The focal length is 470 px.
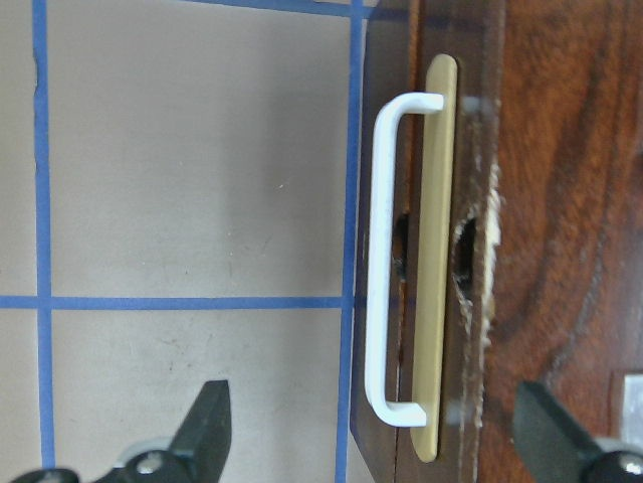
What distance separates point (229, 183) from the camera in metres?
0.374

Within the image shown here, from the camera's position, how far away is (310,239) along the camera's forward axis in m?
0.390

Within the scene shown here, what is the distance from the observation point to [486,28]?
7.57 inches

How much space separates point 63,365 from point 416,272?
11.32 inches

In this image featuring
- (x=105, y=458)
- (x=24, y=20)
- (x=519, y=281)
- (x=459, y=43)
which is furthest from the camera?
(x=105, y=458)

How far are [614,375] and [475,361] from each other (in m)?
0.065

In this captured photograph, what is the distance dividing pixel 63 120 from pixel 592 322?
0.366 m

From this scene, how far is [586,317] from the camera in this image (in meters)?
0.201

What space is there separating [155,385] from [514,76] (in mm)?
340

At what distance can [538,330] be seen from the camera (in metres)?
0.198

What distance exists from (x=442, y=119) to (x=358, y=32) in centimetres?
19.1

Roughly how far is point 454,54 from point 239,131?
199 millimetres

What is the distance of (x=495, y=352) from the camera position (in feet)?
0.641

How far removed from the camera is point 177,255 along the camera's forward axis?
37.2cm

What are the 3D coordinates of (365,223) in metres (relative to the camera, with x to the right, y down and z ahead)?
(0.034, -0.016, 0.390)

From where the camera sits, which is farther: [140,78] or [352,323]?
[352,323]

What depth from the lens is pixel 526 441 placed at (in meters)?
0.136

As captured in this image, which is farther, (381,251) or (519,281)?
(381,251)

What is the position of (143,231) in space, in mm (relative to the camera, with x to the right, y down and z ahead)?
(-142, -9, 366)

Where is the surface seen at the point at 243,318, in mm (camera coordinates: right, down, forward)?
(-67, 62, 386)

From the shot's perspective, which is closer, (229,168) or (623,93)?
(623,93)

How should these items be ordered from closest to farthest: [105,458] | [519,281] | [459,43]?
1. [519,281]
2. [459,43]
3. [105,458]

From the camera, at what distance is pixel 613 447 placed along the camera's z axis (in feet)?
0.682
